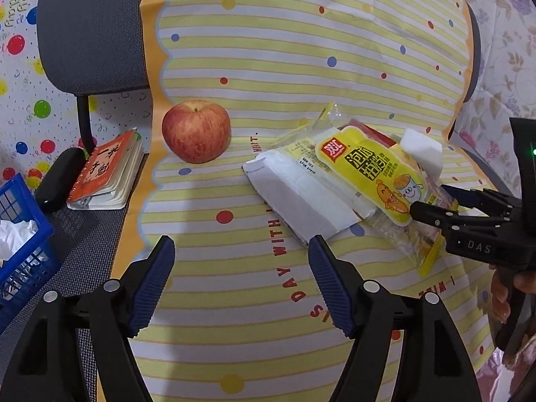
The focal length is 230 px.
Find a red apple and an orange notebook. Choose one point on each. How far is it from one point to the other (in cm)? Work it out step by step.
Red apple: at (197, 130), depth ≈ 22.8 cm
Orange notebook: at (108, 170), depth ≈ 21.4 cm
Offset across the image ≈ 10.3 cm
Depth offset = 22.8 − 21.4 = 1.4 cm
Distance = √(offset across the image² + depth offset²) = √(10.3² + 1.4²) = 10.4 cm
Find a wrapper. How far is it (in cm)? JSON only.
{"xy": [372, 170], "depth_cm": 20.4}
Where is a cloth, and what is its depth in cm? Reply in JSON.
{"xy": [275, 58], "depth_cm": 24.3}
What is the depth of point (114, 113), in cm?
41.5
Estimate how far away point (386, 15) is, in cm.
20.9
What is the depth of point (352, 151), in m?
0.222
